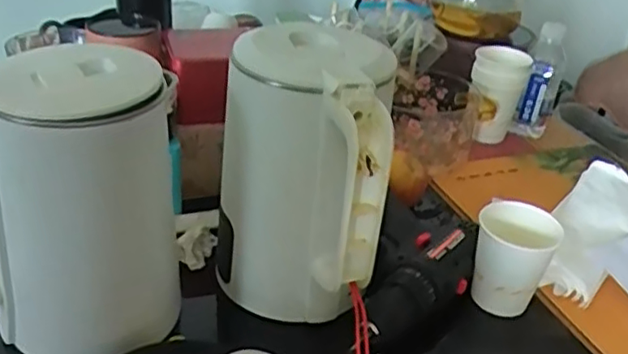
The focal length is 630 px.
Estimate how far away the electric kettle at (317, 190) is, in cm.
53.2
